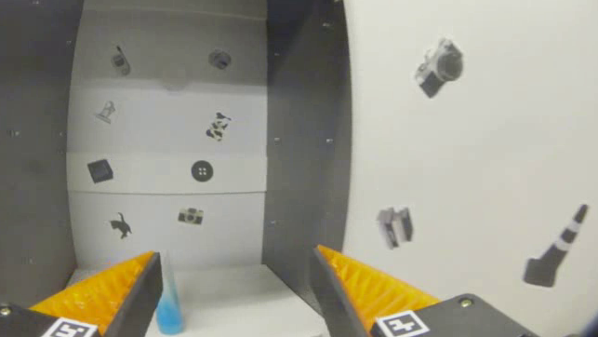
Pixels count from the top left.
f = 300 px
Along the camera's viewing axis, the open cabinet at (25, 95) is 0.22 metres out.
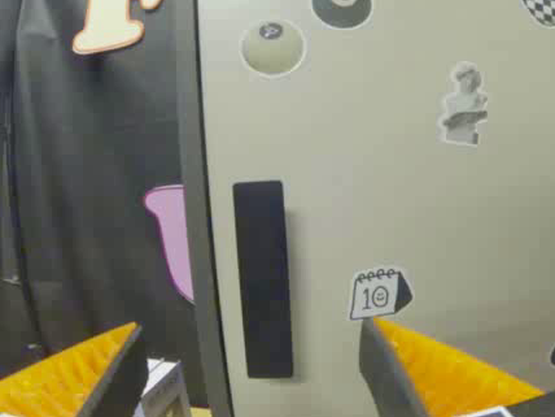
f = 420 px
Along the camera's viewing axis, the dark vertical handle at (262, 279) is 0.28 metres out.
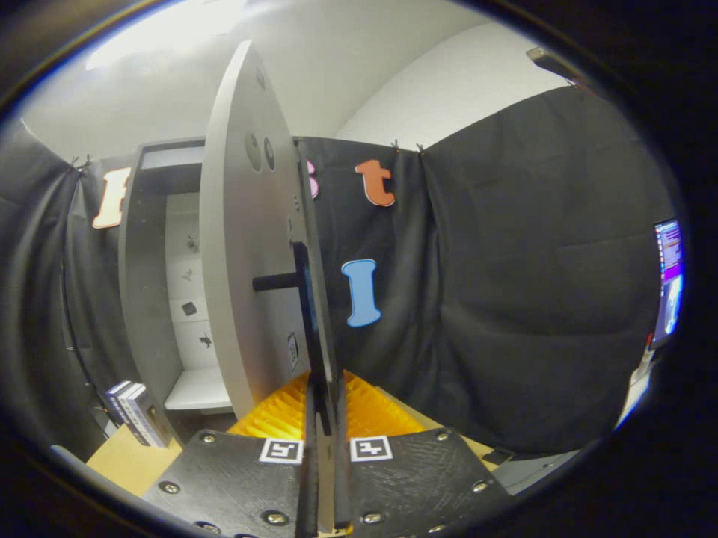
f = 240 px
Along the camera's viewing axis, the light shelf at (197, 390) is 0.38 metres out.
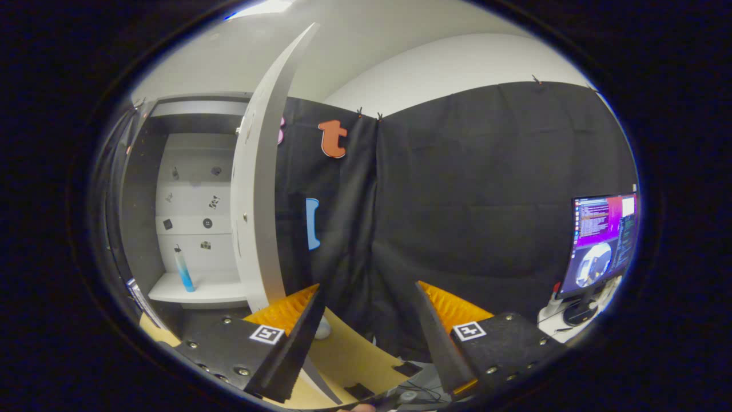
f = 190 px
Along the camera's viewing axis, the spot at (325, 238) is 1.04 metres out.
